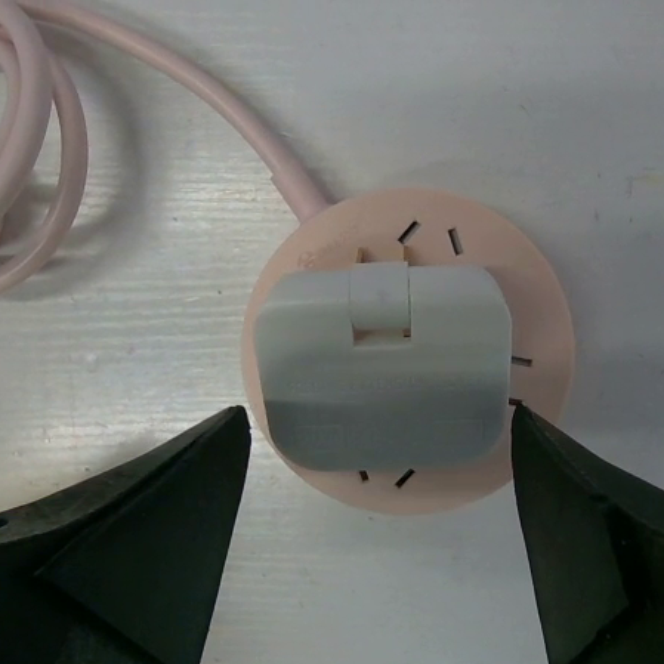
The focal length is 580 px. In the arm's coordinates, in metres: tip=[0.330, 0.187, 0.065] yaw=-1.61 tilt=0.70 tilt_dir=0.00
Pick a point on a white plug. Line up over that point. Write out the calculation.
White plug: at (383, 357)
Where the gripper would land: (376, 422)
Gap right in the image ≈ 0.002 m
Gap up in the image ≈ 0.018 m
Image right, in the arm's axes = (cos(yaw), sin(yaw)) = (cos(-1.61), sin(-1.61)) = (-0.039, -0.999)
Image up, in the arm's axes = (-sin(yaw), cos(yaw)) = (0.999, -0.039)
Move = gap right × image right + gap up × image up = 0.002 × (-0.039, -0.999) + 0.018 × (0.999, -0.039) = (0.018, -0.003) m
New position = tip + move = (0.330, 0.187) + (0.018, -0.003) = (0.348, 0.184) m
Distance to move = √(0.018² + (-0.003)²) = 0.018 m
Lined up before moving (within 0.02 m)? 0.018 < 0.02, so yes
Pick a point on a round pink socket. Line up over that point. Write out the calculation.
Round pink socket: at (442, 228)
Where the gripper would land: (376, 422)
Gap right in the image ≈ 0.017 m
Gap up in the image ≈ 0.050 m
Image right, in the arm's axes = (cos(yaw), sin(yaw)) = (cos(-1.61), sin(-1.61)) = (-0.039, -0.999)
Image up, in the arm's axes = (-sin(yaw), cos(yaw)) = (0.999, -0.039)
Move = gap right × image right + gap up × image up = 0.017 × (-0.039, -0.999) + 0.050 × (0.999, -0.039) = (0.049, -0.019) m
New position = tip + move = (0.330, 0.187) + (0.049, -0.019) = (0.379, 0.168) m
Distance to move = √(0.049² + (-0.019)²) = 0.053 m
Lined up before moving (within 0.02 m)? 0.053 ≥ 0.02, so no
